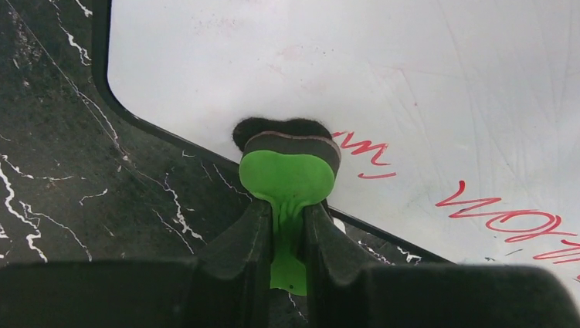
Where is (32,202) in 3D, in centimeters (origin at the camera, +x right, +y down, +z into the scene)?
(-11.1, 1.7, 14.3)

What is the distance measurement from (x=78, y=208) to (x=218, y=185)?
0.202ft

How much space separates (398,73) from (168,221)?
0.116 meters

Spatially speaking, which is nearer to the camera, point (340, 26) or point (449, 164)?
point (340, 26)

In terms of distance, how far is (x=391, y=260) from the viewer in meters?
0.174

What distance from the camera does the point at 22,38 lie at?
0.134 metres

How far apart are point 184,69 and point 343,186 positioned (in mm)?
83

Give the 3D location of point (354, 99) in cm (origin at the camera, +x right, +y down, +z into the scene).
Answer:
(2.4, -2.4, 12.3)

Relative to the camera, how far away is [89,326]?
0.030 m

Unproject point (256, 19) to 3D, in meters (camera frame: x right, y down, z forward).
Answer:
(-0.011, -0.048, 0.109)

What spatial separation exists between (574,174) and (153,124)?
0.578ft

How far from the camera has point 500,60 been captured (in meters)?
0.110

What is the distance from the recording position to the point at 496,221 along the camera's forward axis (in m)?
0.152

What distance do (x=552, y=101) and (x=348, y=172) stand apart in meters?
0.078

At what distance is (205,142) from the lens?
0.147m

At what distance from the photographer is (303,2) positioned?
0.104m

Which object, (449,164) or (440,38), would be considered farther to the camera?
(449,164)

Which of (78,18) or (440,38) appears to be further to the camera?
(78,18)

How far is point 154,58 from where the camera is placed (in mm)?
126

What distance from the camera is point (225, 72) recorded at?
124 mm

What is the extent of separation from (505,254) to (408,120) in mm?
96
